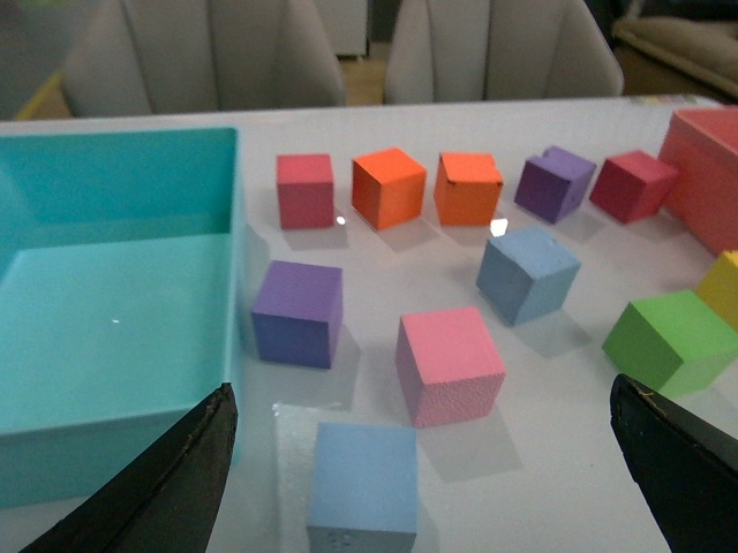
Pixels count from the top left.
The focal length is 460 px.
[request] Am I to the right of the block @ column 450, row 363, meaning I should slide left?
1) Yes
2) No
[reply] 2
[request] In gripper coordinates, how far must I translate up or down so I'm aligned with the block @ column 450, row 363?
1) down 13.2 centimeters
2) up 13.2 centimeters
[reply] 1
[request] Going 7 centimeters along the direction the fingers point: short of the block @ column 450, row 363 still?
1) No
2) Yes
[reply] 2
